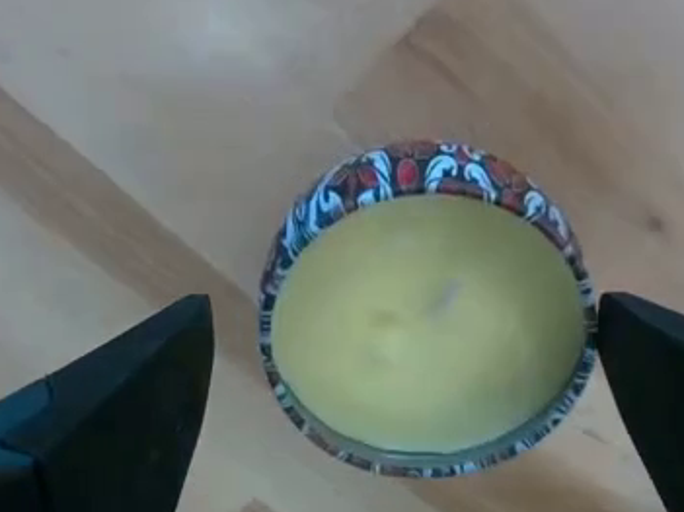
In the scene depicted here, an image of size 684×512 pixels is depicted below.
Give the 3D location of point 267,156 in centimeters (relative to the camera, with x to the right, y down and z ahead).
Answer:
(-1.6, -2.2, 14.0)

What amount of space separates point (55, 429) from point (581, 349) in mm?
86

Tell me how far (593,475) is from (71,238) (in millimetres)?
145

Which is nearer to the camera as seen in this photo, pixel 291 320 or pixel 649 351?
pixel 649 351

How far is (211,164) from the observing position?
5.56 inches

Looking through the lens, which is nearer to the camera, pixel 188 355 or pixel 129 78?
pixel 188 355

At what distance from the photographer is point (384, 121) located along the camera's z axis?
135mm

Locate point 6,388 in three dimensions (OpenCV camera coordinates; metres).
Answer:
(-0.086, 0.034, 0.168)

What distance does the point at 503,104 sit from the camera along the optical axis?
13.2 cm

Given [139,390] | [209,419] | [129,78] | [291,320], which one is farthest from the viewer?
[209,419]

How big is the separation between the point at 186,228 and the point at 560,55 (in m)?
0.090

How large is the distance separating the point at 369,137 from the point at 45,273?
84 millimetres

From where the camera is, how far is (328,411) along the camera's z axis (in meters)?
0.120

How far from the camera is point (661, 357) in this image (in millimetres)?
88

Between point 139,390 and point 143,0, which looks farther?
point 143,0

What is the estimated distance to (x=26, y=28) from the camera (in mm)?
132

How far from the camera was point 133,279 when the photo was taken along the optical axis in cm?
15.4

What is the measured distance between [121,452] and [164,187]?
0.081 metres

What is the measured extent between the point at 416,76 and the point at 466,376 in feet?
0.202

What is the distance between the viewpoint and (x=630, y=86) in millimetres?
129

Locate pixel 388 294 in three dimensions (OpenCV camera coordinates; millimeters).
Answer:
(8, 7, 114)

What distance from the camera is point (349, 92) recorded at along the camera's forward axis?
0.133m

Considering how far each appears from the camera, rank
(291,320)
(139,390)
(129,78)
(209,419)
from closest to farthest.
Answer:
1. (139,390)
2. (291,320)
3. (129,78)
4. (209,419)
